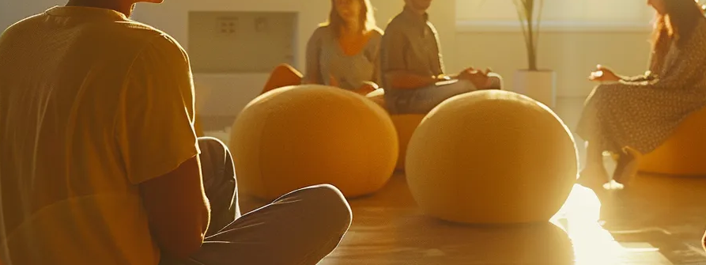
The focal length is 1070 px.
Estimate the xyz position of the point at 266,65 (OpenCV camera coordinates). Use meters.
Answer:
(-0.68, -0.53, 8.54)

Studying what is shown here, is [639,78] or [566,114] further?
[566,114]

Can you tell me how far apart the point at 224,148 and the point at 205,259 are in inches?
12.6

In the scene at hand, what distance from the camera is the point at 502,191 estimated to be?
365cm

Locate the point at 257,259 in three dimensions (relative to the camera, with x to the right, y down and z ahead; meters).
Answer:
(-0.17, 0.23, 2.03)

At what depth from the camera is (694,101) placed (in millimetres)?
4946

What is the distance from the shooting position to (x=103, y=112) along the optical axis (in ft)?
5.73

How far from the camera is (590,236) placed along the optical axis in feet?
11.8

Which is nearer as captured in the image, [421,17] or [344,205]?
[344,205]

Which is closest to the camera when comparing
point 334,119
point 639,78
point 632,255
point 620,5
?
point 632,255

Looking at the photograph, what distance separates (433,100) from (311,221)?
3169 millimetres

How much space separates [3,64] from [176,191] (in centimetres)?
34

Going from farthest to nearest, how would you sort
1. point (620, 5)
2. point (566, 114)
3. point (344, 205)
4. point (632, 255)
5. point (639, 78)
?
point (620, 5), point (566, 114), point (639, 78), point (632, 255), point (344, 205)

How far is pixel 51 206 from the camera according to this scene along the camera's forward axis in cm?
178

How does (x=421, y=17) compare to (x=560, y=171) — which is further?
(x=421, y=17)

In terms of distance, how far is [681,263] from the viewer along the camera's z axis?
3.16 m

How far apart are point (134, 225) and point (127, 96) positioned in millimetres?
240

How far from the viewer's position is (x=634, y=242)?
11.4 ft

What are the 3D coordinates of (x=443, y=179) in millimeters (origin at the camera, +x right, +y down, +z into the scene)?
(318, 166, 3740)

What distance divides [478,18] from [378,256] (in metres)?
6.34

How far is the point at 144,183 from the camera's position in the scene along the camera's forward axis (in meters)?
1.84

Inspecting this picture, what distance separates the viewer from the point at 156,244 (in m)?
1.94

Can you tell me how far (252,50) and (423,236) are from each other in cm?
510
